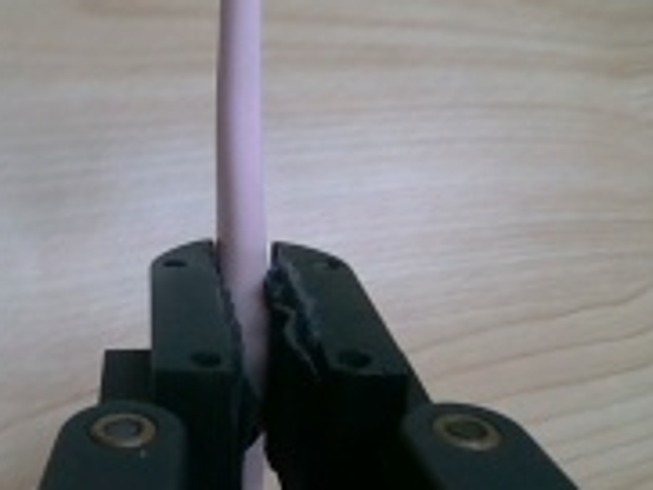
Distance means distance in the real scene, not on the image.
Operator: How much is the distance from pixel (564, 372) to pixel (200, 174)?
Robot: 112 mm
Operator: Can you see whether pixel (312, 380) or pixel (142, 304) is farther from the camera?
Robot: pixel (142, 304)
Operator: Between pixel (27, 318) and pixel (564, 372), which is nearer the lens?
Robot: pixel (27, 318)
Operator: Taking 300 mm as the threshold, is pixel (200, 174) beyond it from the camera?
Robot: no
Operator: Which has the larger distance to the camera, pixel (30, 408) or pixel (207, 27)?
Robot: pixel (207, 27)
